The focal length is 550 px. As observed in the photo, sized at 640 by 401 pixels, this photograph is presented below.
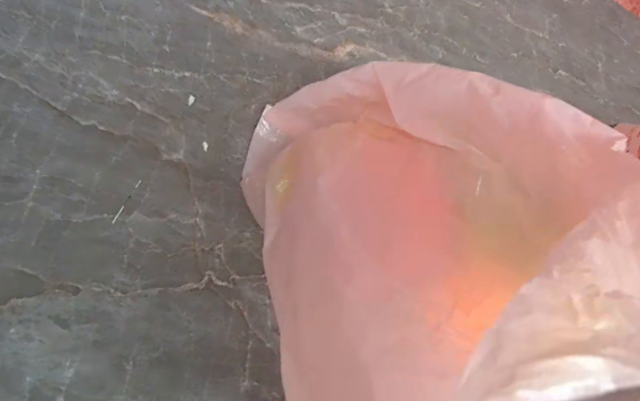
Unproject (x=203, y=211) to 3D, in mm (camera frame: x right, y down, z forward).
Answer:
(-58, 5, 314)

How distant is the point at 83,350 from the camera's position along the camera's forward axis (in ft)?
0.884

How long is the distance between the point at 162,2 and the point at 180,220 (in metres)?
0.138

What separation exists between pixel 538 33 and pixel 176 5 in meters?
0.319

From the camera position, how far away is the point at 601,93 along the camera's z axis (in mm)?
483

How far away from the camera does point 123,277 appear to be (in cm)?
28.8

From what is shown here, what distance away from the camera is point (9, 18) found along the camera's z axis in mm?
329

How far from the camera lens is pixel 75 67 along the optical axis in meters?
0.329

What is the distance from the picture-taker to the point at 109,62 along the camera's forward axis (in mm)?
336

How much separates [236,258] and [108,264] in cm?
5.8

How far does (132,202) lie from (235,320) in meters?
0.076

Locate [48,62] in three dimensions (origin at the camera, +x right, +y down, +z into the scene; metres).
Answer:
(-0.137, -0.068, 0.325)

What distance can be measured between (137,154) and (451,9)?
28.4 centimetres

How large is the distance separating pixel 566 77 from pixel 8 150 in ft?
1.376

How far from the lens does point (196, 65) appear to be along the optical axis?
13.89 inches

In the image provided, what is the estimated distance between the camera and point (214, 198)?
31.8cm

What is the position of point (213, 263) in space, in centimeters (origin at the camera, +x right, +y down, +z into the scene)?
(-5.1, 3.0, 30.2)

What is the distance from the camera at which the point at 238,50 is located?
0.368m
